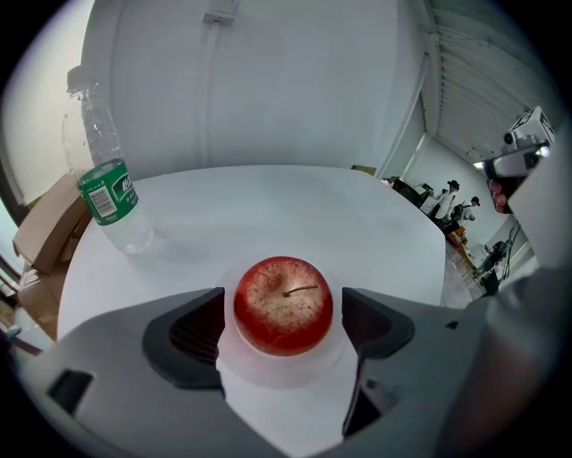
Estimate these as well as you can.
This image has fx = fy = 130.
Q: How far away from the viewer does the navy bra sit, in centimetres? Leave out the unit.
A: not in this picture
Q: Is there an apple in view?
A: yes
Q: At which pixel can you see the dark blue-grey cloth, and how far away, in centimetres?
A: not in this picture
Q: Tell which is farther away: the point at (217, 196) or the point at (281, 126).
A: point at (281, 126)
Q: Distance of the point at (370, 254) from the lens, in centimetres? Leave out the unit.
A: 23.2
